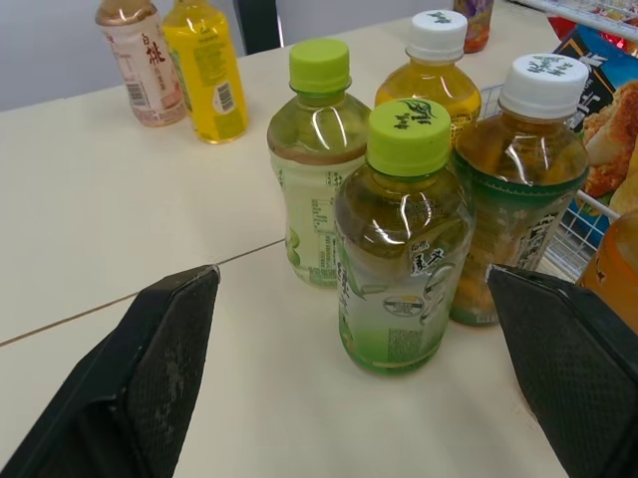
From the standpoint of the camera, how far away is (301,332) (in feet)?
0.837

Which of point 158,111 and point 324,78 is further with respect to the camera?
point 158,111

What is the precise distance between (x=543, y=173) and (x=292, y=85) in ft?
0.404

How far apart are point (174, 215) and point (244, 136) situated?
0.434 feet

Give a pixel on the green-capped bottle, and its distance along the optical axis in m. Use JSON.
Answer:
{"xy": [404, 239], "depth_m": 0.155}

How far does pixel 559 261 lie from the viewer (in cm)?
26.6

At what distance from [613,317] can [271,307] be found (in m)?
0.222

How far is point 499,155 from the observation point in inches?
6.93

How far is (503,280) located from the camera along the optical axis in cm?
9.5

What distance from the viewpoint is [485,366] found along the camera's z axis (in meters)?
0.224

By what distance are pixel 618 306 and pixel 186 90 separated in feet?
1.250

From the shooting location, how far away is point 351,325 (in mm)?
210

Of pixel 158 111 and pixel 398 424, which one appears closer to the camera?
pixel 398 424

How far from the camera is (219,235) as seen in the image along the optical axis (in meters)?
0.325

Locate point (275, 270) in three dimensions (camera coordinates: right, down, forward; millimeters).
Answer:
(-33, 21, 295)

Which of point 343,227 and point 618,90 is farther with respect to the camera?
point 618,90

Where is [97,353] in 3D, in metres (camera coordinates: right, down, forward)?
(-0.035, 0.018, 0.062)

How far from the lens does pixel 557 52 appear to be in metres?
0.303
